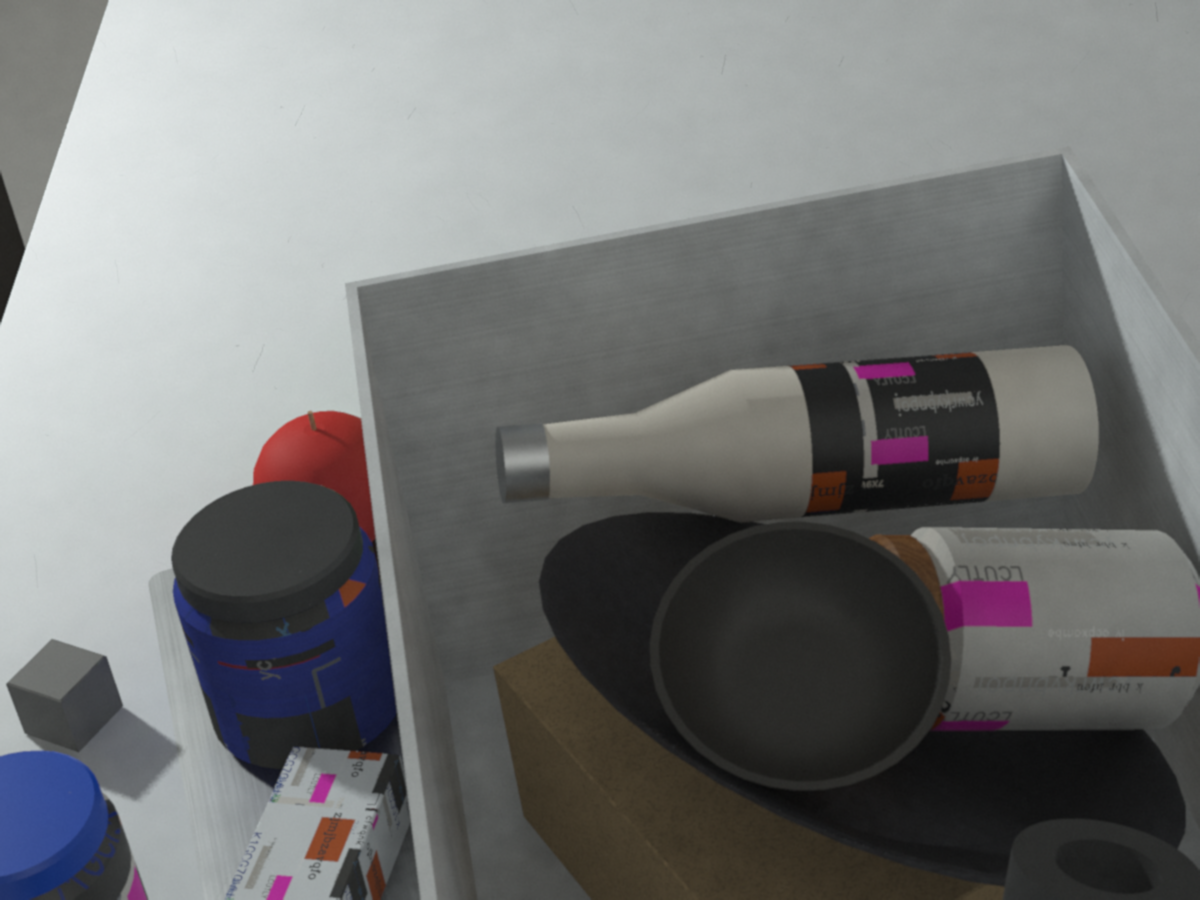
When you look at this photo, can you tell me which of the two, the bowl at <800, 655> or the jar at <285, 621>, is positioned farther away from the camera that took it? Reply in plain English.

Between the bowl at <800, 655> and the jar at <285, 621>, the more distant from the lens is the jar.

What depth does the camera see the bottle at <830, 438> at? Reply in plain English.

From the viewpoint of this photo, the bottle at <830, 438> is 34.8 inches away.

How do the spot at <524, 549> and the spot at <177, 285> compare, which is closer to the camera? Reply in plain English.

Of the spot at <524, 549> and the spot at <177, 285>, the one in front from the camera's view is the spot at <524, 549>.

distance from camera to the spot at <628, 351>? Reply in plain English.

The distance from the camera to the spot at <628, 351> is 37.9 inches.

